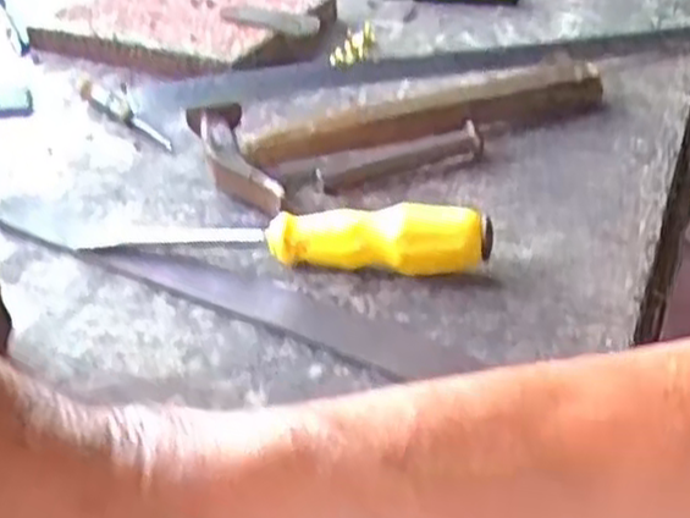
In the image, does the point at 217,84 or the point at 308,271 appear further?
the point at 217,84

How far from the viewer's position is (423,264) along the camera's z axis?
1.439 ft

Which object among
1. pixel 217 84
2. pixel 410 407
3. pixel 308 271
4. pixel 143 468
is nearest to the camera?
pixel 143 468

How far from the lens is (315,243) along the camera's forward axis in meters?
0.446

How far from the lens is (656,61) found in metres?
0.647

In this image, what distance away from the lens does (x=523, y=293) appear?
0.434 metres

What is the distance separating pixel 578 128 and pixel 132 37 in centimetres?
31.8

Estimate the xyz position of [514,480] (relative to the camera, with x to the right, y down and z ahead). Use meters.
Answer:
(0.036, 0.046, 0.196)

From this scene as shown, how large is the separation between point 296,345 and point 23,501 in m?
0.247

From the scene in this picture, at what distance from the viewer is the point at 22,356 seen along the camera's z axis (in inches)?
16.37

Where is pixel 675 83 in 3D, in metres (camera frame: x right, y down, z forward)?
(0.218, -0.116, 0.619)

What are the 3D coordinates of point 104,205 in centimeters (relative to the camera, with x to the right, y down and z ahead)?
(-13.2, -2.9, 52.3)

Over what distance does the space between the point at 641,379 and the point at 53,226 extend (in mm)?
360

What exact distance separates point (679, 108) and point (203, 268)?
0.322 meters

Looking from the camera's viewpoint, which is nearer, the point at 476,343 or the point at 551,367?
the point at 551,367

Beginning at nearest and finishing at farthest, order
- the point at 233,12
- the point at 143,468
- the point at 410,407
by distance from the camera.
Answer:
the point at 143,468 < the point at 410,407 < the point at 233,12

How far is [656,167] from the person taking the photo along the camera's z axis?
0.523 metres

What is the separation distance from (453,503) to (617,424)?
46 millimetres

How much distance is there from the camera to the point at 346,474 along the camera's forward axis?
0.624ft

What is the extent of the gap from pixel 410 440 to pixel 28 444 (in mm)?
77

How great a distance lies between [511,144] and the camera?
551 mm

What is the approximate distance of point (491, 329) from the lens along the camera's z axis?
41.2 cm
